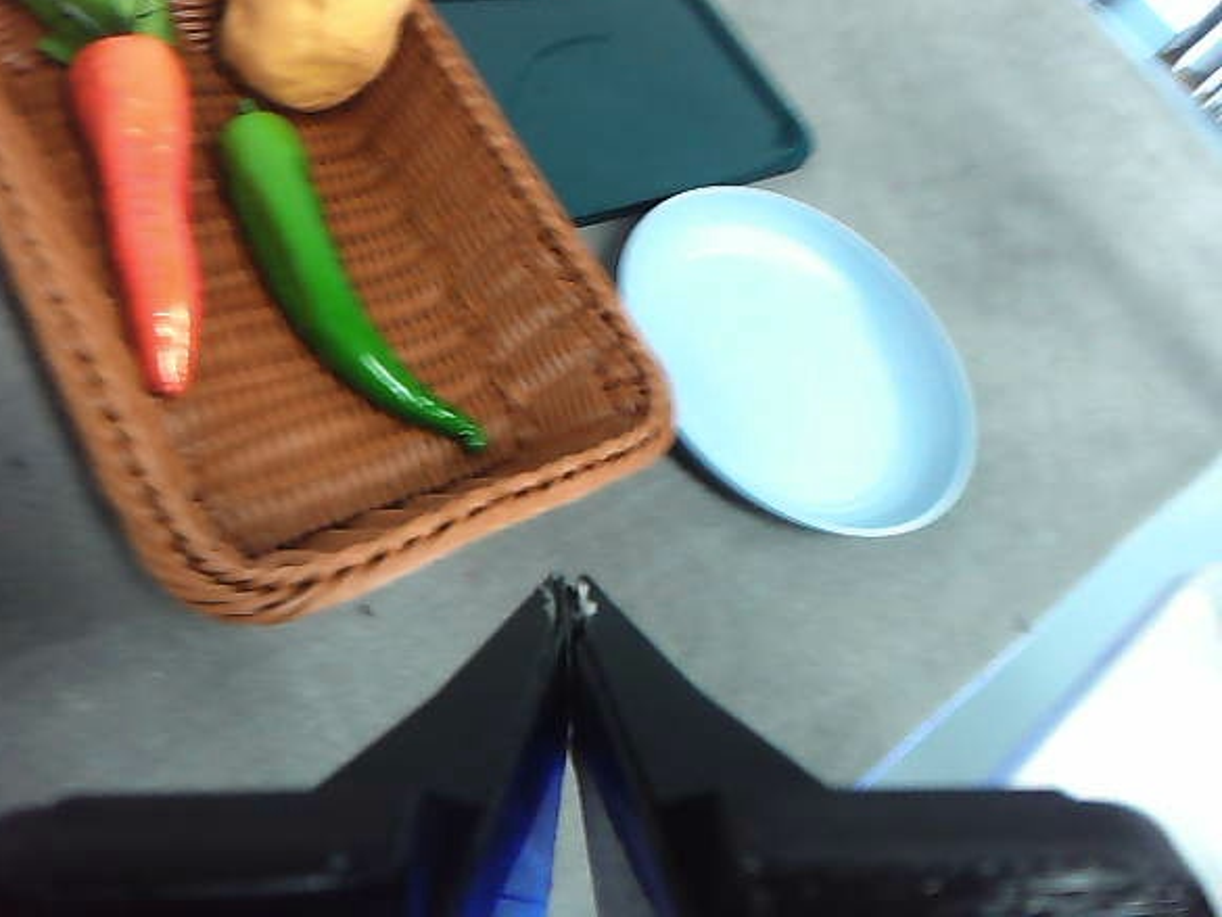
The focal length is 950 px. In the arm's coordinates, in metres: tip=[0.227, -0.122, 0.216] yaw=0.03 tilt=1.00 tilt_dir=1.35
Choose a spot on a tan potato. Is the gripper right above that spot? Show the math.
Tan potato: at (318, 3)
Going straight down, the gripper lands at: (327, 860)
Gap right in the picture ≈ -0.057 m
Gap up in the picture ≈ 0.287 m
Picture right, in the arm's axes = (cos(yaw), sin(yaw)) = (cos(0.03), sin(0.03)) = (1.000, 0.030)
Picture up, in the arm's axes = (-sin(yaw), cos(yaw)) = (-0.030, 1.000)
Move = gap right × picture right + gap up × picture up = -0.057 × (1.000, 0.030) + 0.287 × (-0.030, 1.000) = (-0.066, 0.285) m
New position = tip + move = (0.227, -0.122) + (-0.066, 0.285) = (0.161, 0.163) m
Distance to move = √((-0.066)² + 0.285²) = 0.293 m
Lined up (within 0.02 m)? 0.293 ≥ 0.02, so no
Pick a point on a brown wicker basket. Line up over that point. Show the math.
Brown wicker basket: at (306, 460)
Going straight down, the gripper lands at: (327, 860)
Gap right in the picture ≈ -0.028 m
Gap up in the picture ≈ 0.127 m
Picture right, in the arm's axes = (cos(yaw), sin(yaw)) = (cos(0.03), sin(0.03)) = (1.000, 0.030)
Picture up, in the arm's axes = (-sin(yaw), cos(yaw)) = (-0.030, 1.000)
Move = gap right × picture right + gap up × picture up = -0.028 × (1.000, 0.030) + 0.127 × (-0.030, 1.000) = (-0.032, 0.126) m
New position = tip + move = (0.227, -0.122) + (-0.032, 0.126) = (0.195, 0.004) m
Distance to move = √((-0.032)² + 0.126²) = 0.130 m
Lined up before moving (within 0.02 m)? 0.130 ≥ 0.02, so no
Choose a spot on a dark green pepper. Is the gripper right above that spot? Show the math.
Dark green pepper: at (314, 270)
Going straight down, the gripper lands at: (327, 860)
Gap right in the picture ≈ -0.039 m
Gap up in the picture ≈ 0.188 m
Picture right, in the arm's axes = (cos(yaw), sin(yaw)) = (cos(0.03), sin(0.03)) = (1.000, 0.030)
Picture up, in the arm's axes = (-sin(yaw), cos(yaw)) = (-0.030, 1.000)
Move = gap right × picture right + gap up × picture up = -0.039 × (1.000, 0.030) + 0.188 × (-0.030, 1.000) = (-0.045, 0.187) m
New position = tip + move = (0.227, -0.122) + (-0.045, 0.187) = (0.182, 0.065) m
Distance to move = √((-0.045)² + 0.187²) = 0.192 m
Lined up (within 0.02 m)? 0.192 ≥ 0.02, so no
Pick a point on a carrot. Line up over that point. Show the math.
Carrot: at (134, 186)
Going straight down, the gripper lands at: (327, 860)
Gap right in the picture ≈ -0.103 m
Gap up in the picture ≈ 0.200 m
Picture right, in the arm's axes = (cos(yaw), sin(yaw)) = (cos(0.03), sin(0.03)) = (1.000, 0.030)
Picture up, in the arm's axes = (-sin(yaw), cos(yaw)) = (-0.030, 1.000)
Move = gap right × picture right + gap up × picture up = -0.103 × (1.000, 0.030) + 0.200 × (-0.030, 1.000) = (-0.109, 0.197) m
New position = tip + move = (0.227, -0.122) + (-0.109, 0.197) = (0.118, 0.075) m
Distance to move = √((-0.109)² + 0.197²) = 0.225 m
Lined up before moving (within 0.02 m)? 0.225 ≥ 0.02, so no
